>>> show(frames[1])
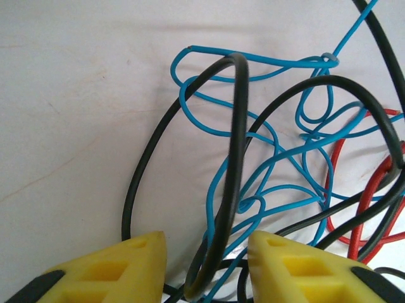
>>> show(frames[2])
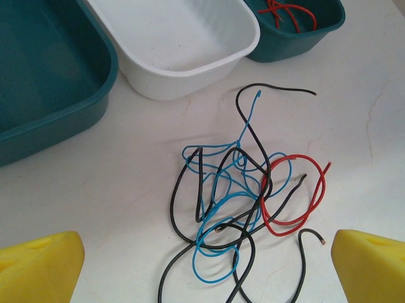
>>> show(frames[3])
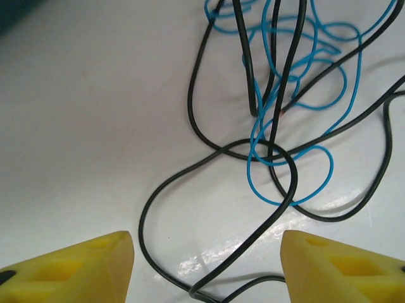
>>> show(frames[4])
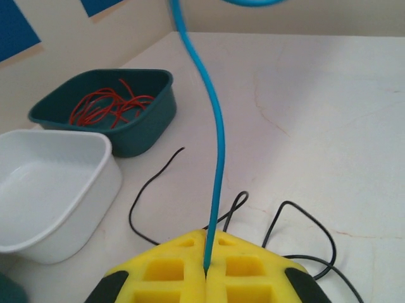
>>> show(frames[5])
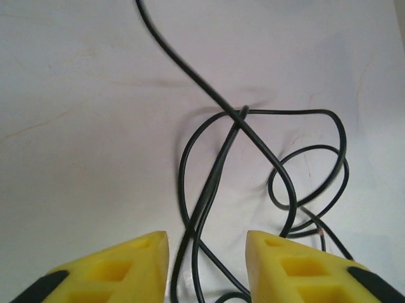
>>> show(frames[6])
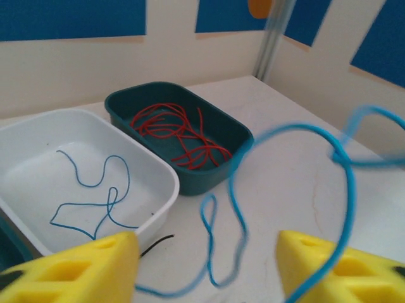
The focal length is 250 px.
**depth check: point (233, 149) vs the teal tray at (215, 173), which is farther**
point (233, 149)

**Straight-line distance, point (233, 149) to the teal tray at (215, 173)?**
12.3 cm

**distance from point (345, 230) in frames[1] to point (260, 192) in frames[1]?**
3.7 cm

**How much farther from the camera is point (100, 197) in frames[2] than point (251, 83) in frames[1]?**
11.0 cm

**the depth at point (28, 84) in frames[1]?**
8.3 cm

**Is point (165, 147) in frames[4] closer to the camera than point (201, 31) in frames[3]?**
no

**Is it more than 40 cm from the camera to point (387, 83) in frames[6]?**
yes

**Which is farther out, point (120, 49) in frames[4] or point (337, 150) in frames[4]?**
point (120, 49) in frames[4]

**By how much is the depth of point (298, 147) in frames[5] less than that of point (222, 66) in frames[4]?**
31.3 cm

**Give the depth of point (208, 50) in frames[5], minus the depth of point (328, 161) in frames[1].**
3.3 cm

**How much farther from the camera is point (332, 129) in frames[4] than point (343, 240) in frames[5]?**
9.1 cm

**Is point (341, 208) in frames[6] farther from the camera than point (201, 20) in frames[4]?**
no

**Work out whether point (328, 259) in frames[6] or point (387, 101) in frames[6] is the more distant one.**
point (387, 101) in frames[6]

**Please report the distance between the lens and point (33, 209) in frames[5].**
9.4 cm

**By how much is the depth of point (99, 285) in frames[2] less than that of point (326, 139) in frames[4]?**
11.9 cm

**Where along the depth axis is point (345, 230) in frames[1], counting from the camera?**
9.1 cm

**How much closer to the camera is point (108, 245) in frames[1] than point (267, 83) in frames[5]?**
10.4 cm

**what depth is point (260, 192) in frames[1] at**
11.5 cm

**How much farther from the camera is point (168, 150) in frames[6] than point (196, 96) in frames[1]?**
33.2 cm

